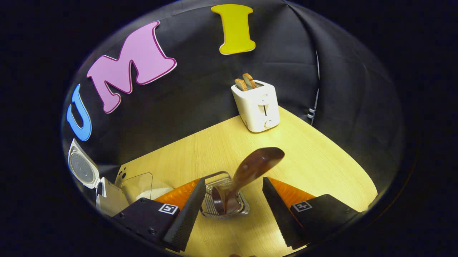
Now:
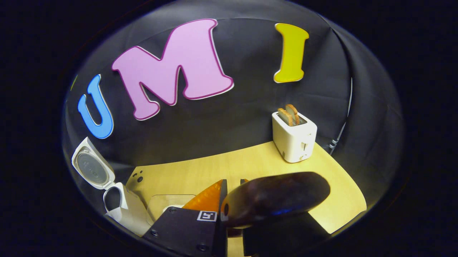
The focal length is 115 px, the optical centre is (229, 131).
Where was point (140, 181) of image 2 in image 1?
[124, 177]
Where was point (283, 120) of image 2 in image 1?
[239, 88]
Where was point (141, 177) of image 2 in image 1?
[124, 173]
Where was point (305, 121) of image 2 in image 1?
[262, 85]
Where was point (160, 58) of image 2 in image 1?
[117, 59]
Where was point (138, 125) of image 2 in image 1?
[109, 118]
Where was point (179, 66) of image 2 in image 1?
[131, 60]
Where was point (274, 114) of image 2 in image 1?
[233, 86]
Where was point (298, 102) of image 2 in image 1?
[258, 72]
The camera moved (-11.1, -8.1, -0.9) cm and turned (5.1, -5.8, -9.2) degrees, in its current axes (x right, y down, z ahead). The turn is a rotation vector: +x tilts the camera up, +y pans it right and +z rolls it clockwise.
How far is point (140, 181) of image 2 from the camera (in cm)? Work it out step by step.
In image 1: (124, 177)
Lens distortion: too large to triangulate
Depth: about 45.4 cm
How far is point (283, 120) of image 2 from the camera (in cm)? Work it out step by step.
In image 1: (239, 88)
Lens distortion: too large to triangulate
Depth: about 42.4 cm
